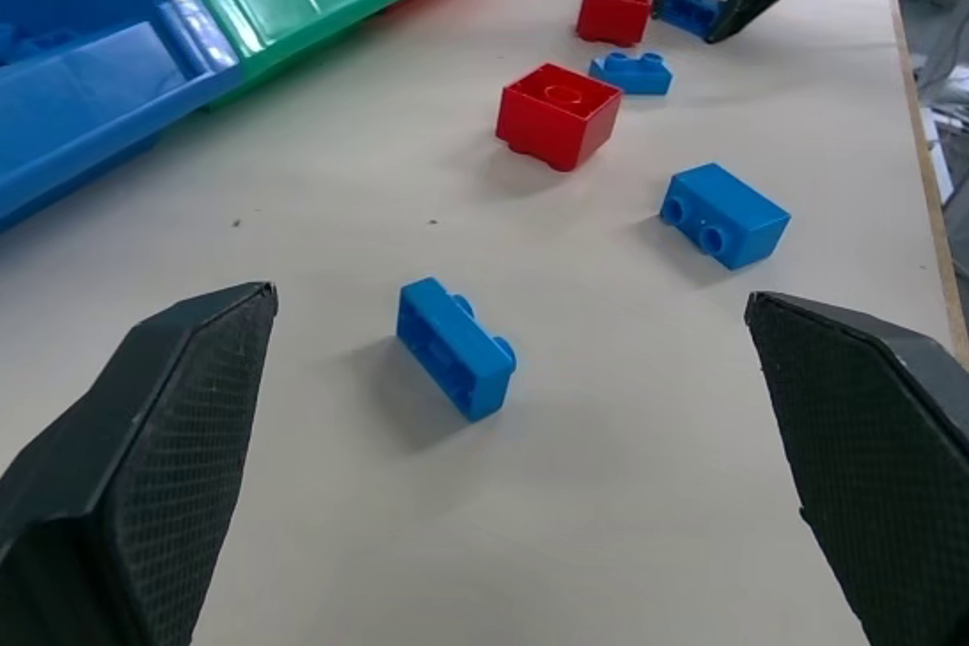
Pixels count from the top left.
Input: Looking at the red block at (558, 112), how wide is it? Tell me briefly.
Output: Probably around 41 mm.
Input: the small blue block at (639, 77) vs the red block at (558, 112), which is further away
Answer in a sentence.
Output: The small blue block is further.
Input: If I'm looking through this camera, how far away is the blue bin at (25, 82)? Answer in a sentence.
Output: I'd say 160 mm.
